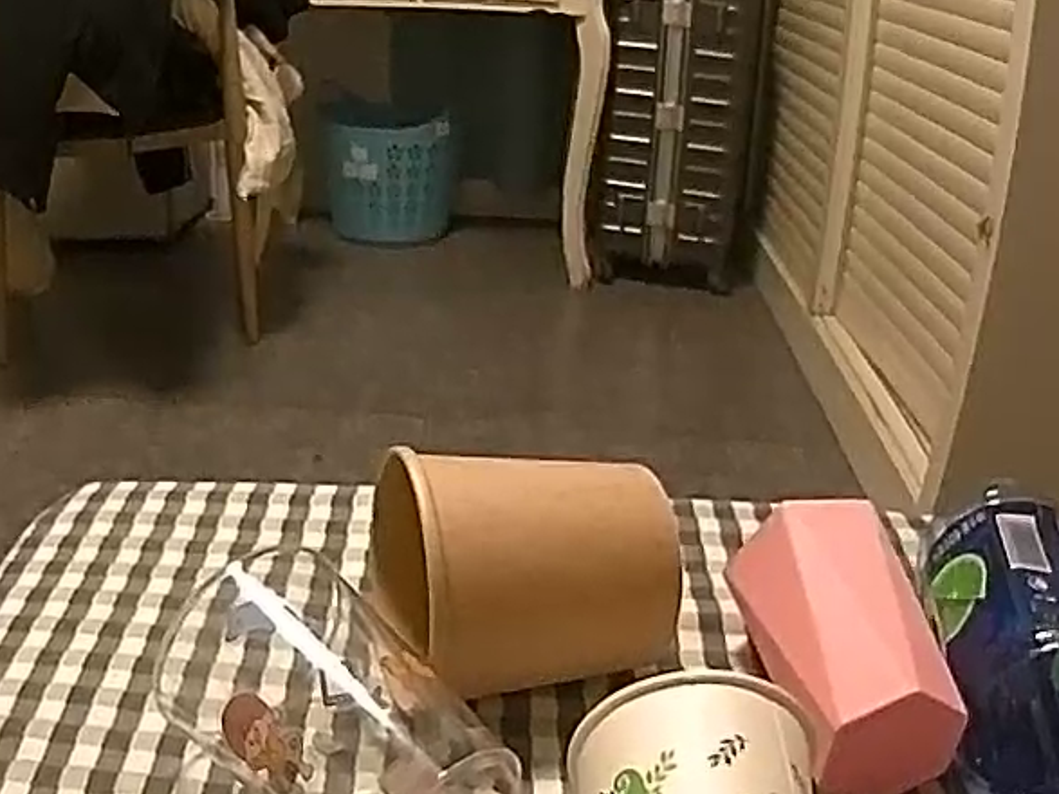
Suppose a detector swapped the horizontal pixel positions of the brown paper cup at <518, 569> and the white paper cup at <688, 773>, with x growing rightward. Would the x-value it gives the white paper cup at <688, 773> be too large or too small?
Answer:
too small
If a vertical line is drawn on the image halfway between the brown paper cup at <518, 569> and the white paper cup at <688, 773>, is the white paper cup at <688, 773> to its right or left?
Answer:
right
After applying np.flipud to the image, which would appear lower, the white paper cup at <688, 773> or the brown paper cup at <518, 569>?
Answer:
the brown paper cup
